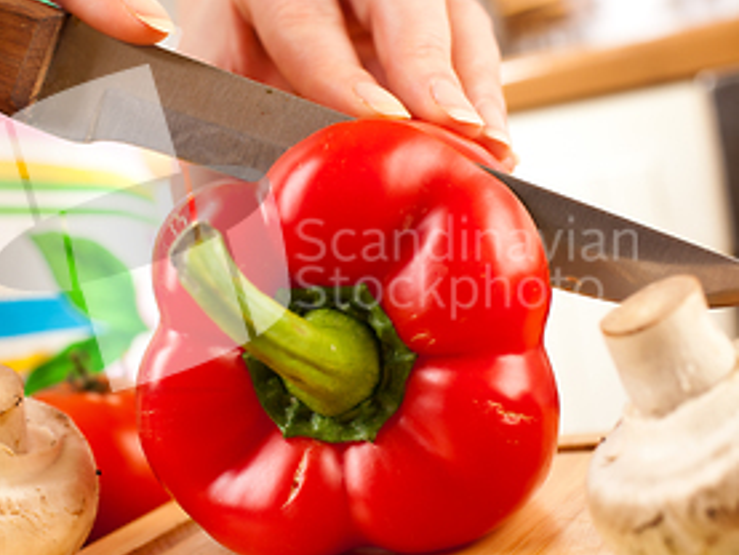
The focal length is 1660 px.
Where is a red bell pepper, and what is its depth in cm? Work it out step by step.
Pixel: (353, 350)
Edge pixels: (252, 553), (454, 142)
Size in the image = √((454 − 252)² + (553 − 142)²) = 458 px
Physical size ≈ 9.6 cm
Distance = focal length × physical size / size in the image = 1660 × 9.6 / 458 = 34.8 cm
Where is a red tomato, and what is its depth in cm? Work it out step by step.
Pixel: (110, 449)
Edge pixels: (84, 382), (137, 516)
Size in the image = √((137 − 84)² + (516 − 382)²) = 144 px
Physical size ≈ 3.6 cm
Distance = focal length × physical size / size in the image = 1660 × 3.6 / 144 = 41.5 cm
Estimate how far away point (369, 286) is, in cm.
35.0
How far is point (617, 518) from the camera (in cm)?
28.6
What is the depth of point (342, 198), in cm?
34.5
